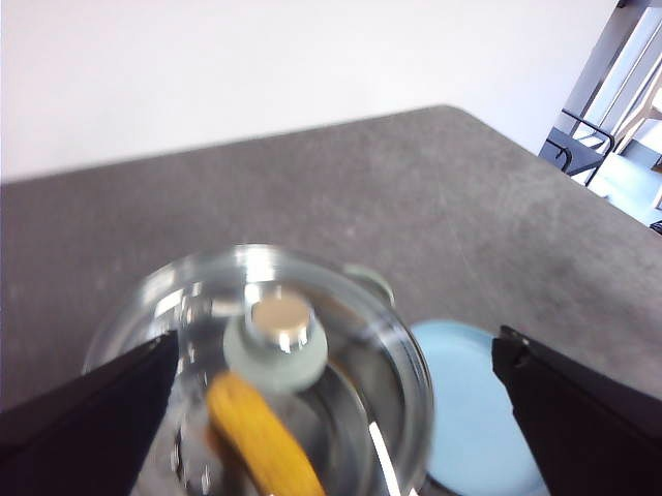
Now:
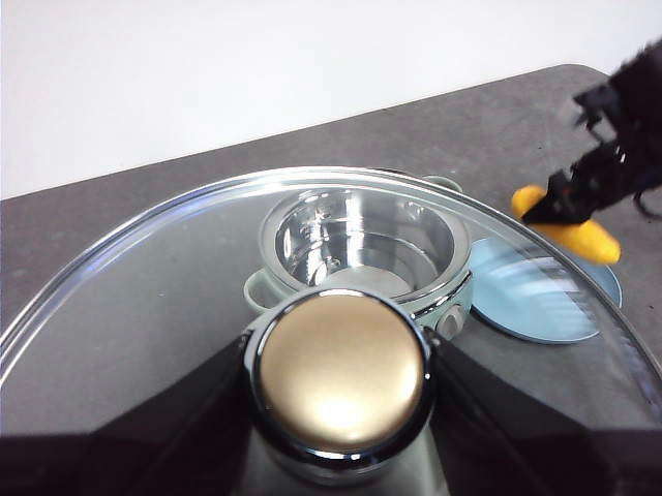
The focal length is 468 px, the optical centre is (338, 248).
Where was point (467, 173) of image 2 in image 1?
[365, 235]
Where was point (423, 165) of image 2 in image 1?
[313, 222]
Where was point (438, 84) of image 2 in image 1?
[319, 114]
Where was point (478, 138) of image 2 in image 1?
[370, 188]
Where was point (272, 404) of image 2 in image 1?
moved
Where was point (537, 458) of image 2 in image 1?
on the gripper
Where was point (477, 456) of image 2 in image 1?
on the gripper
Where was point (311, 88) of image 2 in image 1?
[164, 107]
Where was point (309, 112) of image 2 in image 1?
[160, 136]
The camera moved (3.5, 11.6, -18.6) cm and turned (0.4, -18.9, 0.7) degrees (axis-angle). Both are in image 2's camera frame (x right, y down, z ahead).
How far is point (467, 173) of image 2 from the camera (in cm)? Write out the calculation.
In image 1: (365, 235)
Lens distortion: small
Corrected for the turn = (365, 235) rotated by (-0.4, 18.9, -0.7) degrees = (529, 236)
Disparity in y = 236 - 173 = 63 px
Pixels from centre = 236 - 248 = -12 px
Depth = (focal length * move down - pixels from centre * move ahead) / disparity = (468 * 11.6 - (-12) * (-18.6)) / 63 = (5428.8 - 223.2) / 63 = 5205.6 / 63 = 82.6 cm
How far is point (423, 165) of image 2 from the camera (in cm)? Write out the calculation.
In image 1: (313, 222)
Lens distortion: small
Corrected for the turn = (313, 222) rotated by (-0.4, 18.9, -0.7) degrees = (470, 224)
Disparity in y = 224 - 165 = 59 px
Pixels from centre = 224 - 248 = -24 px
Depth = (focal length * move down - pixels from centre * move ahead) / disparity = (468 * 11.6 - (-24) * (-18.6)) / 59 = (5428.8 - 446.4) / 59 = 4982.4 / 59 = 84.4 cm
